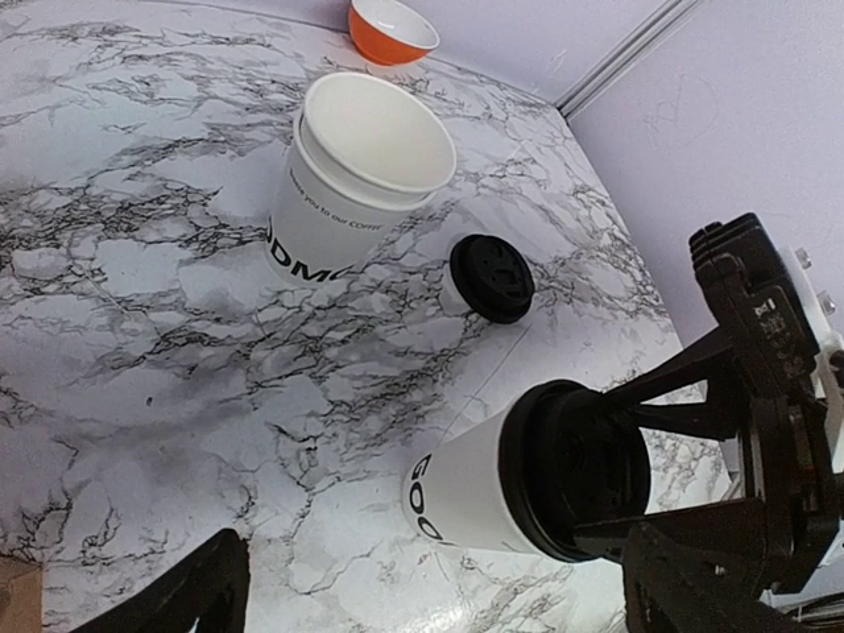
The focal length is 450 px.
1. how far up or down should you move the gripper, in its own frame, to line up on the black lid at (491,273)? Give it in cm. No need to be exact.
down by 3 centimeters
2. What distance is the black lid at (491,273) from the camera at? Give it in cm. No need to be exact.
approx. 38 centimeters
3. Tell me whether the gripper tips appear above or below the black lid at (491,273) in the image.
below
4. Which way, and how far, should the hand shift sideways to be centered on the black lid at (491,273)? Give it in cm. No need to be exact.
right by 5 centimeters
